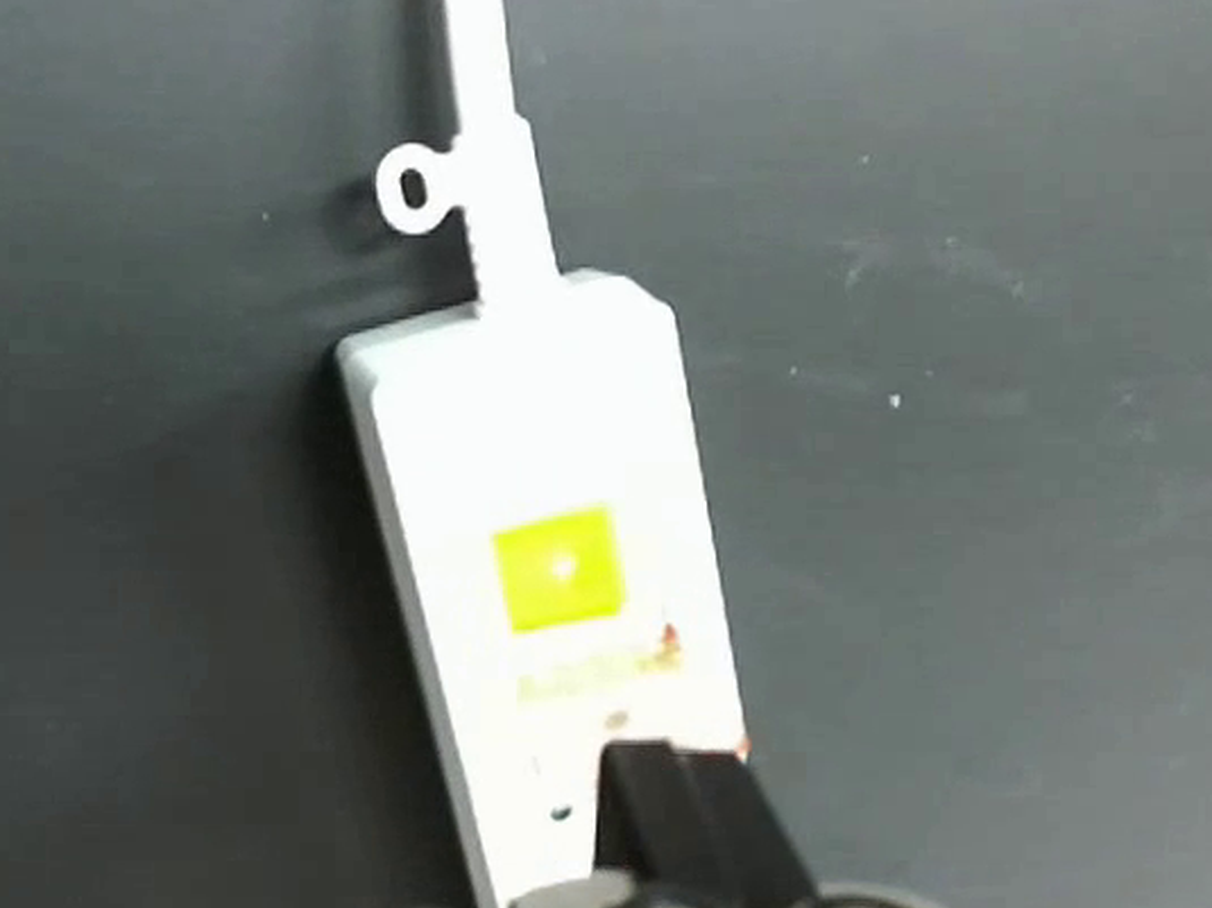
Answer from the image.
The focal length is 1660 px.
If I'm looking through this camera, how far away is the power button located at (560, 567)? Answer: 27.2 centimeters
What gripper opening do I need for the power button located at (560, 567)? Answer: 2.0 centimeters
